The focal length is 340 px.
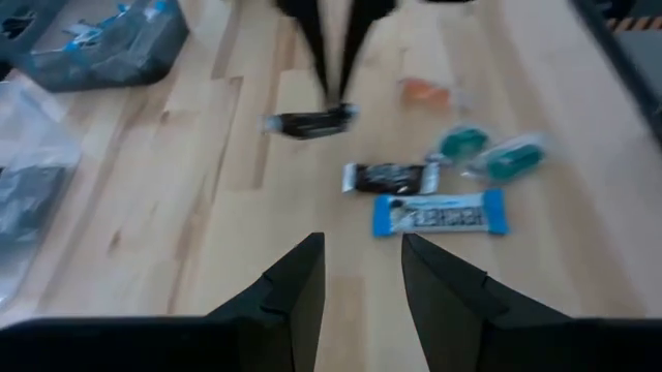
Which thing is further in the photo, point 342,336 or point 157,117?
point 157,117

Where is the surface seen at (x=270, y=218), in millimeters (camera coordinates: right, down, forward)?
(-52, 24, 275)

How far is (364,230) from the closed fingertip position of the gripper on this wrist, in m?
0.148

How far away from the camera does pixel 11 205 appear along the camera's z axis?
293 mm

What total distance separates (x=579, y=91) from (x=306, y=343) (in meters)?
0.336

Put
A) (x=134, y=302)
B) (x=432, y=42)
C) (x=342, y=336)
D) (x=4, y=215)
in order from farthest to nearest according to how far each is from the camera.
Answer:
(x=432, y=42), (x=4, y=215), (x=134, y=302), (x=342, y=336)

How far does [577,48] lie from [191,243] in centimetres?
40.0

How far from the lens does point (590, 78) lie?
29.9 cm

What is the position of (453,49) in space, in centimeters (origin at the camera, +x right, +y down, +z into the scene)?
(12.5, -14.7, 34.9)

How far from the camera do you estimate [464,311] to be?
65 mm

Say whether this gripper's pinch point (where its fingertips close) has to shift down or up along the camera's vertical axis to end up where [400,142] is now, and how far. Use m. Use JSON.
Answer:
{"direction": "up", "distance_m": 0.061}

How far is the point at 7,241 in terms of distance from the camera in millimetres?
283

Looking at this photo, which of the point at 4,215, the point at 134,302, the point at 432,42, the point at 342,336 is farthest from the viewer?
the point at 432,42

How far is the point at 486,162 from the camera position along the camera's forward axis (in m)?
0.264

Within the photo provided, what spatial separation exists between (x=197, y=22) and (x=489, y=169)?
42.7 cm

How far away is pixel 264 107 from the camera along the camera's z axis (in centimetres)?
34.6

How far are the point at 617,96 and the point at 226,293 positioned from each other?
0.360 m

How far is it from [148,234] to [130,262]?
0.087ft

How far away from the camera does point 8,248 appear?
285mm

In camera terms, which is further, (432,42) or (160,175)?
(432,42)

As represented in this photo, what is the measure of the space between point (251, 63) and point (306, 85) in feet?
0.274

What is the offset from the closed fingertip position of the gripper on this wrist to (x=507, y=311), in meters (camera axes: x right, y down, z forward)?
(0.021, 0.003, -0.050)

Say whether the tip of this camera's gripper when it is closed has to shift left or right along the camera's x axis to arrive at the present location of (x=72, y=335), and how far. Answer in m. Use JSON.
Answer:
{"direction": "left", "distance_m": 0.037}

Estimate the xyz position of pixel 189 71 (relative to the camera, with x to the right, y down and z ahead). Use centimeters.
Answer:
(-17.3, -14.1, 40.1)

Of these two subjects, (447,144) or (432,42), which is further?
(432,42)

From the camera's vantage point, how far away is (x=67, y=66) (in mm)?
388

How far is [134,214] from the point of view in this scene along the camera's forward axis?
11.77 inches
